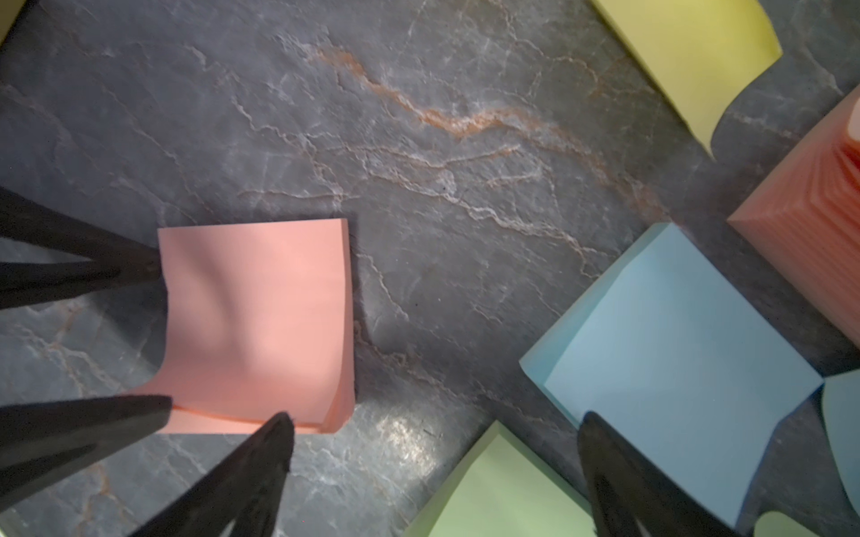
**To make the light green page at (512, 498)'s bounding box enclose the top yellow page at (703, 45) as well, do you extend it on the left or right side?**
right

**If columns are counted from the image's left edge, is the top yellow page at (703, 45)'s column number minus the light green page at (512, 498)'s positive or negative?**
positive

